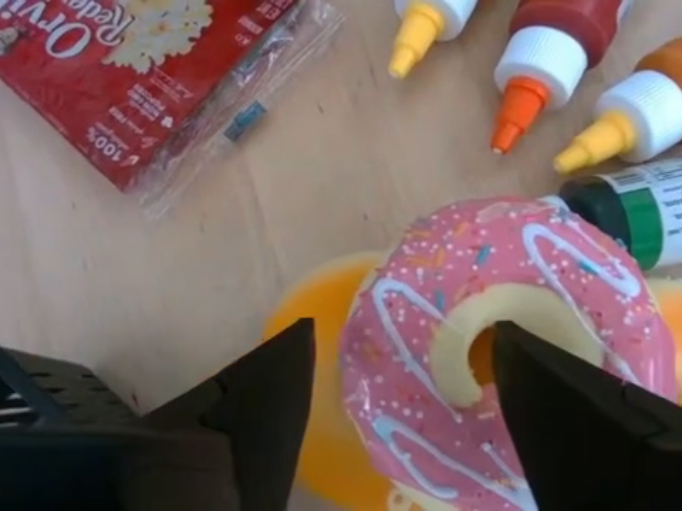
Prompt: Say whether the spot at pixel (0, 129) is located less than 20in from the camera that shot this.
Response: yep

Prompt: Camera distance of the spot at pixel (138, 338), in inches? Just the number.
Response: 7.0

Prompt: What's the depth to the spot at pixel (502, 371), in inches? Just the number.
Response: 3.8

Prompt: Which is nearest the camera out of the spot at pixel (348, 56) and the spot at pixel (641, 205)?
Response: spot at pixel (641, 205)

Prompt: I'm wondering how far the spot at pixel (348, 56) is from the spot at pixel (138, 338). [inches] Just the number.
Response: 5.4

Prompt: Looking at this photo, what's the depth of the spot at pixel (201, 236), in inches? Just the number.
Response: 7.1

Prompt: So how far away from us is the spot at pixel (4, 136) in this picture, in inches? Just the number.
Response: 7.7

